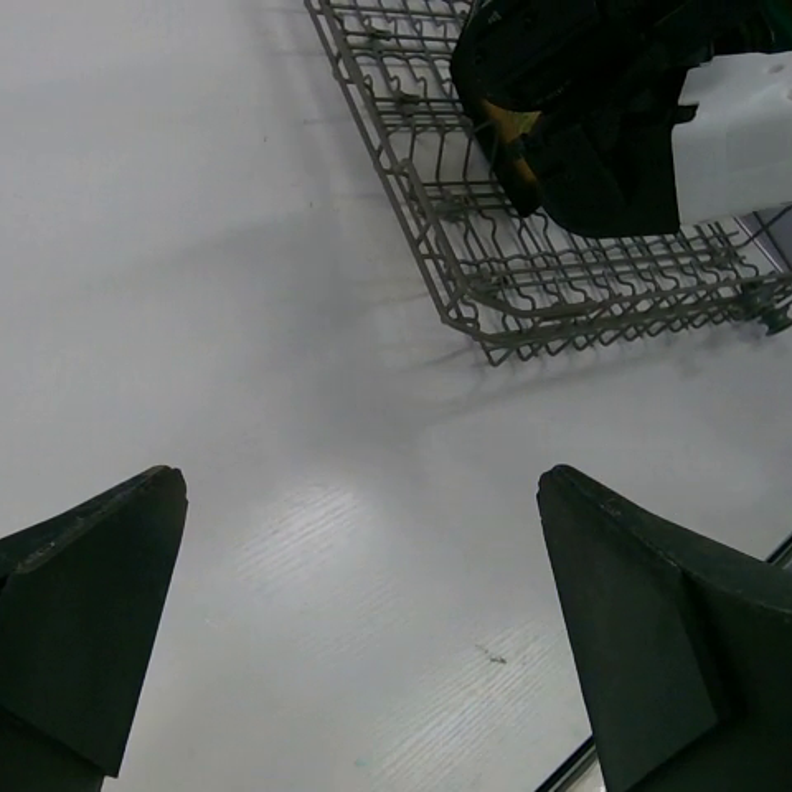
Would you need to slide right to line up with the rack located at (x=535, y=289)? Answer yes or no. yes
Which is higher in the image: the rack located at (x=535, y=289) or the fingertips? the rack located at (x=535, y=289)
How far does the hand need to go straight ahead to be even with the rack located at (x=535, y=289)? 341mm
